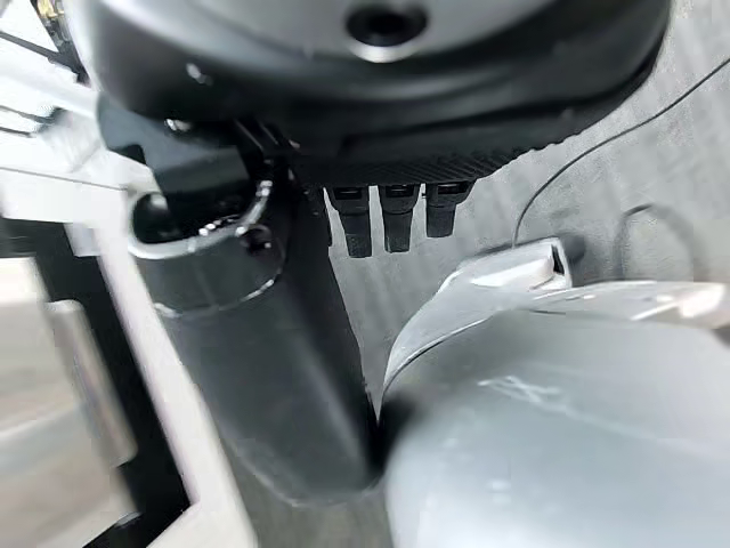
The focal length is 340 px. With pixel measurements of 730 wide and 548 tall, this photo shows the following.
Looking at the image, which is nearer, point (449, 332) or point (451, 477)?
point (451, 477)

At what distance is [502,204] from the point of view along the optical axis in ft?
2.038

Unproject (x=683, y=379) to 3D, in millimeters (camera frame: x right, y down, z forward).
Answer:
(75, 22, 80)

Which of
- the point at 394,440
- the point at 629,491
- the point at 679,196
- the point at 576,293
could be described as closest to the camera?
the point at 629,491

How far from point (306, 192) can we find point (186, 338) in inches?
1.40

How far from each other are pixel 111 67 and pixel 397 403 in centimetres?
10.0

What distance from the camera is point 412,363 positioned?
0.118m

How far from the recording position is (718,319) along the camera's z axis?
0.130 meters

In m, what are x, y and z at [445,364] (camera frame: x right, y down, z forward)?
(0.026, 0.026, 0.111)

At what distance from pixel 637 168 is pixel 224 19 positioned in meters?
0.709

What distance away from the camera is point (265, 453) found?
8.3 centimetres

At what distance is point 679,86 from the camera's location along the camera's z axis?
528 millimetres

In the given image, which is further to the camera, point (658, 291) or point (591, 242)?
point (591, 242)

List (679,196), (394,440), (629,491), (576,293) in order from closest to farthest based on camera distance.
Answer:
(629,491) < (394,440) < (576,293) < (679,196)

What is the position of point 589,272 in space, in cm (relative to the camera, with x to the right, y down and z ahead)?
(38.7, -2.2, 59.2)

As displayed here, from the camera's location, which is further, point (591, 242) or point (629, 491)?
point (591, 242)

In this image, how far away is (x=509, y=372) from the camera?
3.85 inches

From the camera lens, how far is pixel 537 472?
71 millimetres

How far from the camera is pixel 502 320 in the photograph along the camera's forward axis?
11.9 cm

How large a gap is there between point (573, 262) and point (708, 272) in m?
0.193

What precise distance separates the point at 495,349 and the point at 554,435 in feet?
0.113

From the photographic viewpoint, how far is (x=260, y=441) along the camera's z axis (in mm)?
80
